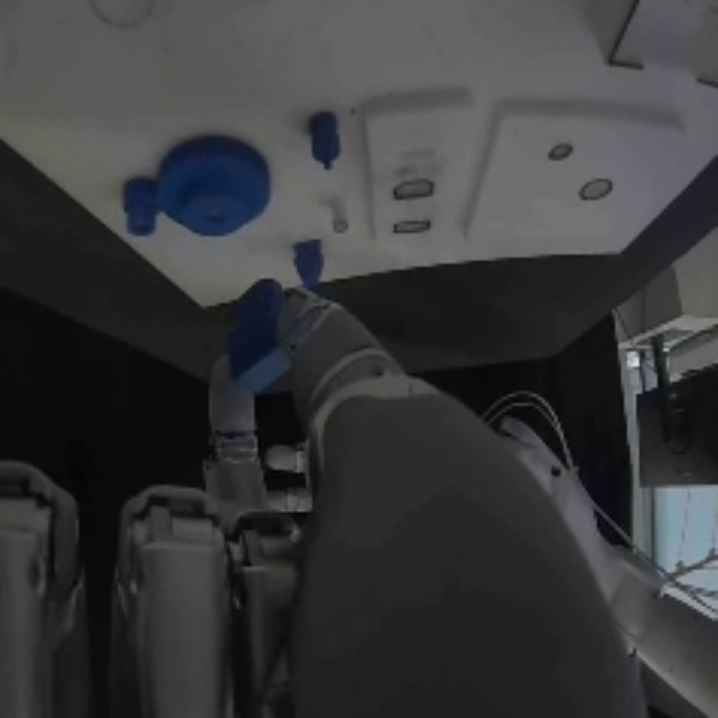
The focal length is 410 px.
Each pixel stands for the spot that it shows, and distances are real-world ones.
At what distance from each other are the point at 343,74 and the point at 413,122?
3.9 cm

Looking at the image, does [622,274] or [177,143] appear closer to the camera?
[177,143]

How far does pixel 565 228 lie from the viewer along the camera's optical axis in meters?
0.284

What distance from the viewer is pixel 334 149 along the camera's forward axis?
0.186 meters

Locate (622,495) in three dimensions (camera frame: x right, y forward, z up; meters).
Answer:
(0.970, 1.281, -0.349)

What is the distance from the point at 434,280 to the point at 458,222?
0.099 m

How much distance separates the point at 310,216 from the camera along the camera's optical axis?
0.259 m

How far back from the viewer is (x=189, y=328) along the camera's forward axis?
397 millimetres

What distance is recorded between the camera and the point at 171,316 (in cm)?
36.3

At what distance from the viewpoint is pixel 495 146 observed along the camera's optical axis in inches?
8.10

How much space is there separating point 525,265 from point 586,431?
1179mm

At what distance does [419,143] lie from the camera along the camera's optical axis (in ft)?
0.662

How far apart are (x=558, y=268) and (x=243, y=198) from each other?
0.973ft

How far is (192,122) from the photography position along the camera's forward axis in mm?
171

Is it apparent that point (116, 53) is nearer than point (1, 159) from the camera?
Yes

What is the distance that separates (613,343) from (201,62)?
5.327 ft

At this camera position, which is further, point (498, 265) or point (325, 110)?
point (498, 265)

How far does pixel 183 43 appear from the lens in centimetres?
13.5

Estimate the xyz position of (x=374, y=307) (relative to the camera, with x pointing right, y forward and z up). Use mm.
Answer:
(16, 422, 43)

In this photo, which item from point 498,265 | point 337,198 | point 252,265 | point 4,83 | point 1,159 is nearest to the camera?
point 4,83

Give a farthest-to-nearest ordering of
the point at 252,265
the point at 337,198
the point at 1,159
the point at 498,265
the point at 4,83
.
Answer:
1. the point at 498,265
2. the point at 252,265
3. the point at 337,198
4. the point at 1,159
5. the point at 4,83

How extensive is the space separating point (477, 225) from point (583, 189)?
0.245 feet

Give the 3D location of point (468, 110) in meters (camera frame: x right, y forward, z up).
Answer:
(0.054, 0.186, 0.098)
